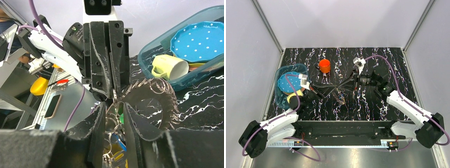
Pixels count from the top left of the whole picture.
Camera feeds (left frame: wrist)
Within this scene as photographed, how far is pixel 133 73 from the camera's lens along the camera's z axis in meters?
0.661

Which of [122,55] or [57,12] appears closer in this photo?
[122,55]

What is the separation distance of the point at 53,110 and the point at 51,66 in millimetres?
684

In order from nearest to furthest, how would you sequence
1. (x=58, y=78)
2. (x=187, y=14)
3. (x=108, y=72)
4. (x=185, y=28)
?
(x=108, y=72) → (x=185, y=28) → (x=187, y=14) → (x=58, y=78)

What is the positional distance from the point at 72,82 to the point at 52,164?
885mm

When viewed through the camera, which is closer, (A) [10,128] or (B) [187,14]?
(B) [187,14]

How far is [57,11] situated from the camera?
676 millimetres

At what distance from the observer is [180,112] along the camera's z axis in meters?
0.439

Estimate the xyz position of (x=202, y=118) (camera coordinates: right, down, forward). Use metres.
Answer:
(0.252, 0.097, 0.395)

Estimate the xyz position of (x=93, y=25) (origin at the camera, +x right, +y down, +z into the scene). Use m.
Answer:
(-0.026, -0.082, 0.210)

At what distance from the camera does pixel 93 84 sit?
22.4 centimetres

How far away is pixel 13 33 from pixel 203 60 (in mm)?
733

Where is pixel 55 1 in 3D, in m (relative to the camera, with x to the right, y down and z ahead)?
(-0.248, -0.360, 0.649)

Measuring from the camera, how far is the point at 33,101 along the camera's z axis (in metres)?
2.654

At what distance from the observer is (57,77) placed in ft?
3.443

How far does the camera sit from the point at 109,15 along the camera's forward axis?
237 millimetres

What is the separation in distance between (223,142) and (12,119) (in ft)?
10.276

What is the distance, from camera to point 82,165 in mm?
63

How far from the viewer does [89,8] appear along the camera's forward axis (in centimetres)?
22.5

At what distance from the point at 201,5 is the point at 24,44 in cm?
70.1

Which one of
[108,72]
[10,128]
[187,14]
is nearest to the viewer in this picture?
[108,72]

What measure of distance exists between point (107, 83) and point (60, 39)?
0.986ft

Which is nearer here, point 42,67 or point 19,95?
point 42,67
